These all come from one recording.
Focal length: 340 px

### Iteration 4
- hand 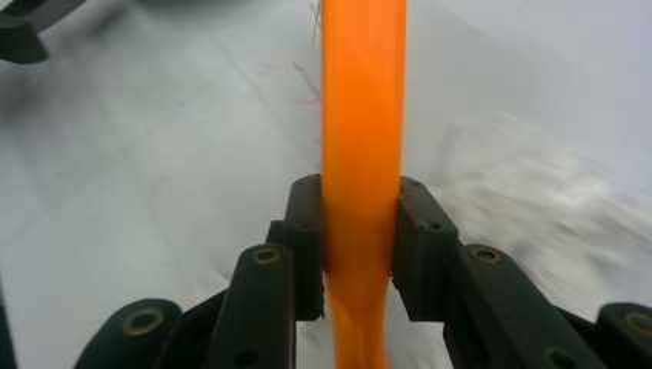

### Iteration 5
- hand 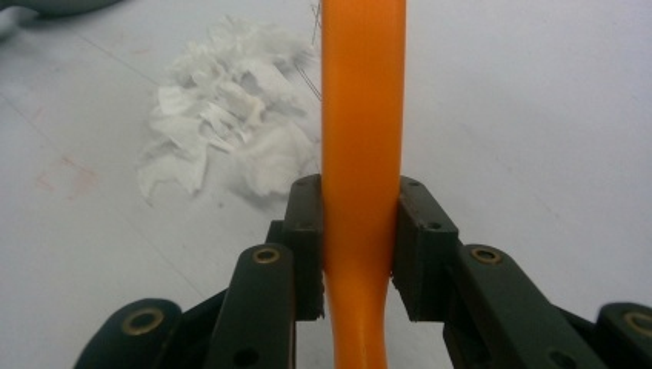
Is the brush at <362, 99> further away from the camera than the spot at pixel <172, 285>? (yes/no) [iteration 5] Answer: no
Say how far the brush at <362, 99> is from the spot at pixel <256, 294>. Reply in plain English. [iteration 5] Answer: 2.1 inches or so.
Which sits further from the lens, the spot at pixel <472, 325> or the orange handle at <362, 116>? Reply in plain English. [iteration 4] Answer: It would be the orange handle at <362, 116>.
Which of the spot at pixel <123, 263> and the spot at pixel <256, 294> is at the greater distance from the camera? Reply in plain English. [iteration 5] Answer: The spot at pixel <123, 263>, it's more distant.
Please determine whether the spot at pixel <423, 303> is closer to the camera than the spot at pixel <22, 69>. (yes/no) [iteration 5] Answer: yes
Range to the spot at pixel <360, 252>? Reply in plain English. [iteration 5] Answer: That's 3.6 inches.
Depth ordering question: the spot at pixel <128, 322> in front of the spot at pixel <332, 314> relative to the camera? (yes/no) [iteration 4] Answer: yes
